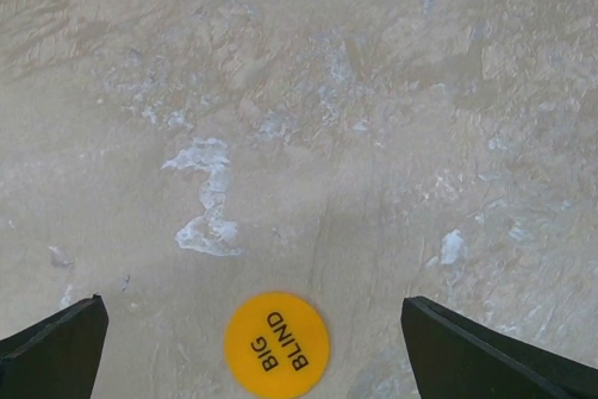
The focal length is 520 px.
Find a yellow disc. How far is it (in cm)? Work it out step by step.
Location: (275, 334)
Edge pixels: (239, 308), (315, 384)
Size in the image = √((315 - 239)² + (384 - 308)²) = 107 px
Physical size ≈ 4.9 cm
Distance from the camera = focal length × physical size / size in the image = 520 × 4.9 / 107 = 23.8 cm
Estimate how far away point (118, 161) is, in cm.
26.2
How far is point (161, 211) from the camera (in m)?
0.256
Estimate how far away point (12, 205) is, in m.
0.266
